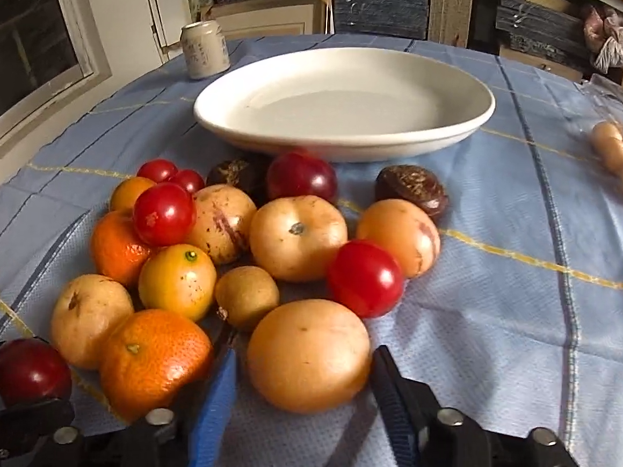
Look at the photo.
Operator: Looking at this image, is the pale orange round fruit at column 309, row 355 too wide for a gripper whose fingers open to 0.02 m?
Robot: Yep.
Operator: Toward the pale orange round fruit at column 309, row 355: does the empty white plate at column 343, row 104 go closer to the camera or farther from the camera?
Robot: Closer.
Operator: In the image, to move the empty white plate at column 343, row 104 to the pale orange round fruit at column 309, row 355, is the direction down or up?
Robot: Down.
